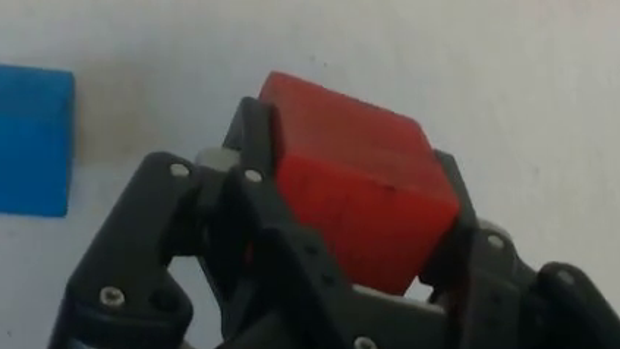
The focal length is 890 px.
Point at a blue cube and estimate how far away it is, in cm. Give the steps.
Location: (13, 140)
Opposite edges: (4, 213), (16, 66)
Apparent size = sqrt((16 - 4)^2 + (213 - 66)^2) = 147 px
Physical size ≈ 6.8 cm
Distance = focal length * physical size / apparent size = 890 * 6.8 / 147 = 41.2 cm
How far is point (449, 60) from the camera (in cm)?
42.6
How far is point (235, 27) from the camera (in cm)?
40.8
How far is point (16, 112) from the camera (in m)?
0.38
